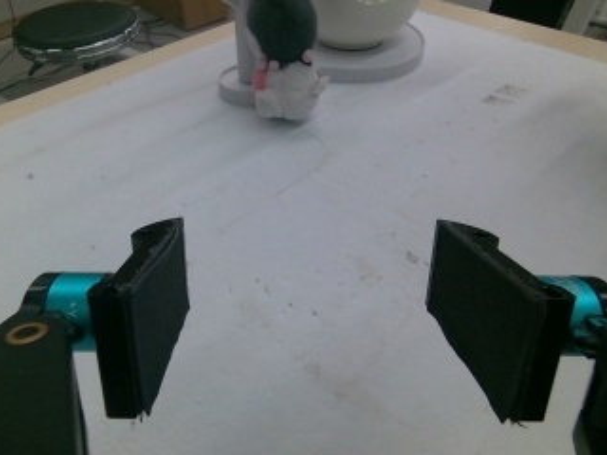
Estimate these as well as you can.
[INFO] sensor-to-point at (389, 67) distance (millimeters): 413
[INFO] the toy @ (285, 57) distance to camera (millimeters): 321
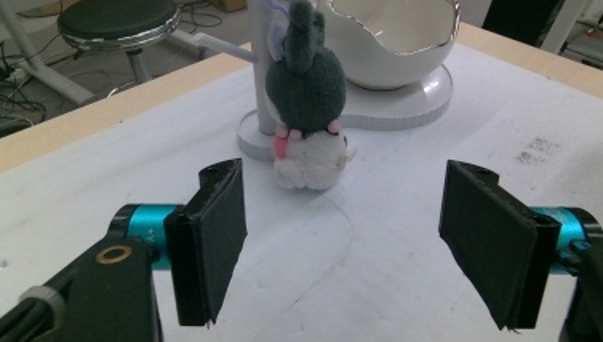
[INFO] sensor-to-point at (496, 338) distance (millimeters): 198
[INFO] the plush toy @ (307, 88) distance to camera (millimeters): 220
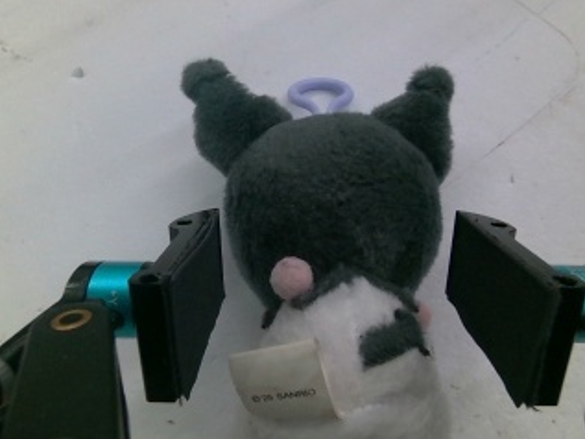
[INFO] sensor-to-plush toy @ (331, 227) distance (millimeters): 96
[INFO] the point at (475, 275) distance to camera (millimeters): 92
